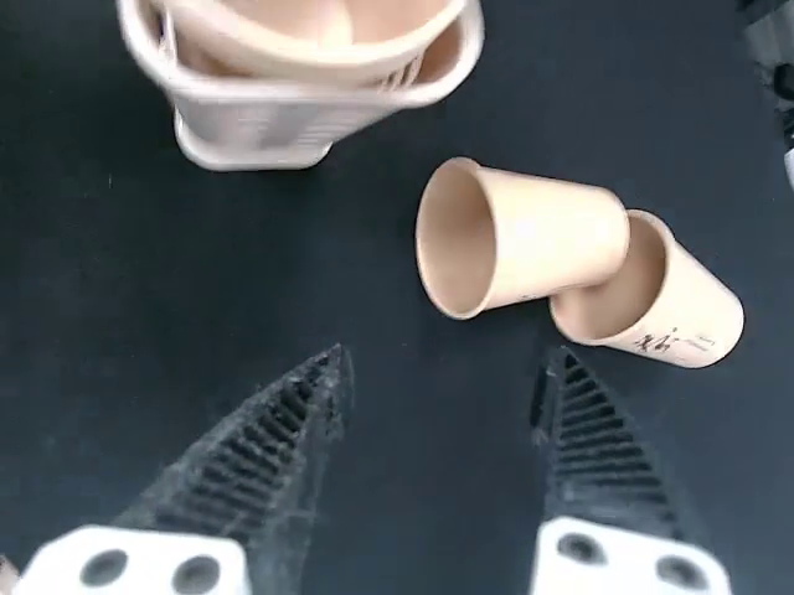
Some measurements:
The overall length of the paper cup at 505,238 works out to 101 mm.
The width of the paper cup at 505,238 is 58 mm.
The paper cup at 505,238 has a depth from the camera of 241 mm.
